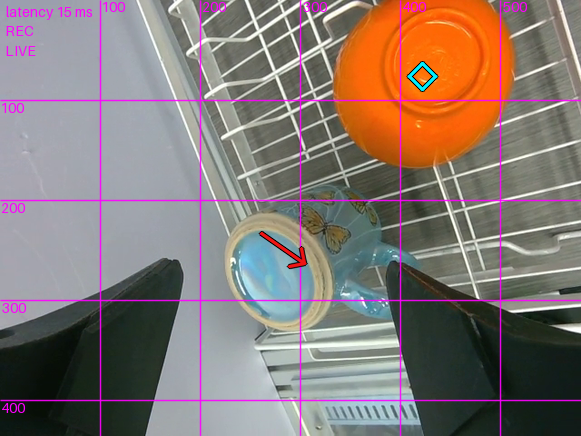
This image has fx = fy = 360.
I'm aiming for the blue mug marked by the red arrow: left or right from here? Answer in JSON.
{"result": "right"}

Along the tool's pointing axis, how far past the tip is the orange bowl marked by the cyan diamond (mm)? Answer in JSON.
{"result_mm": 104}

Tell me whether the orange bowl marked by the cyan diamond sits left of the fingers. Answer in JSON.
{"result": false}

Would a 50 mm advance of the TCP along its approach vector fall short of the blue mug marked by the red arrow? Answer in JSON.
{"result": false}

